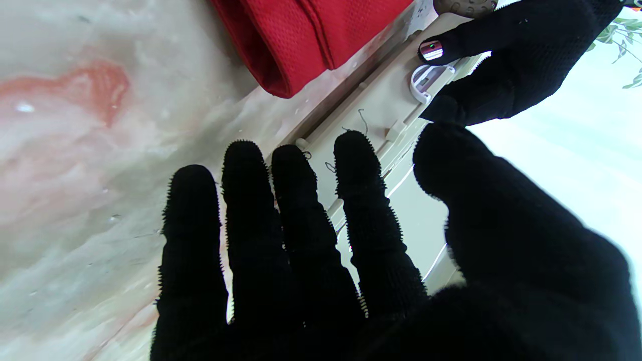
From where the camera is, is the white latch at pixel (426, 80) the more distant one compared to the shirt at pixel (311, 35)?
Yes.
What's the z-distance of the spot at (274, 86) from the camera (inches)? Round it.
Around 5 in.
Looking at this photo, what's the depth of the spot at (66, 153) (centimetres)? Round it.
Around 10 cm.
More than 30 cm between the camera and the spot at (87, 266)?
No.
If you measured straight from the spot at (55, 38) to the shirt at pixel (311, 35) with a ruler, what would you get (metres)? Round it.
Around 0.08 m.
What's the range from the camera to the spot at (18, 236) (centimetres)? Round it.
Around 10 cm.
